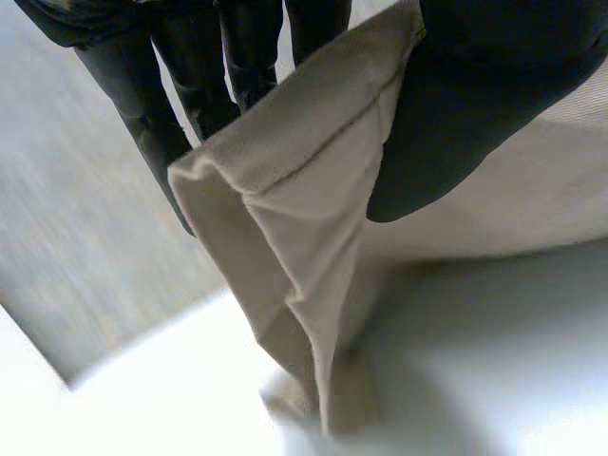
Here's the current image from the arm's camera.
camera-to-pixel column 21, row 406 distance	47.8 cm
distance from camera to pixel column 15, row 42	48.9 cm
pixel column 42, row 317 observed depth	55.4 cm
camera range to pixel column 68, row 66	50.4 cm
